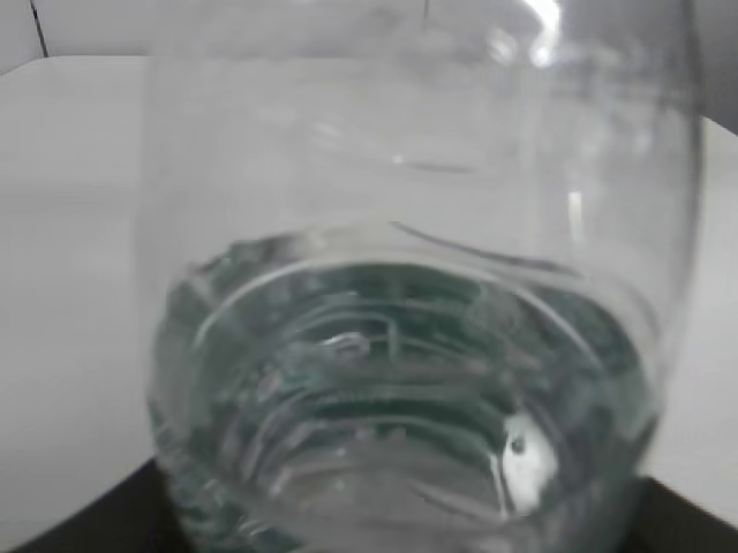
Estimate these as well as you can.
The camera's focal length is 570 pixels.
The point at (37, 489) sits 0.17 m from the camera.
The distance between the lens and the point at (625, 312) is 0.25 m.
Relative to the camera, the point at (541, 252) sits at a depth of 0.29 m.
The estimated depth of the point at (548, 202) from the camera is 0.33 m.
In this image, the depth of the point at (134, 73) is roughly 0.54 m.
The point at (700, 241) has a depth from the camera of 0.30 m.
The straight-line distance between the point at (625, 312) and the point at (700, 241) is 0.09 m.
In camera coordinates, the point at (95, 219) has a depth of 0.31 m.
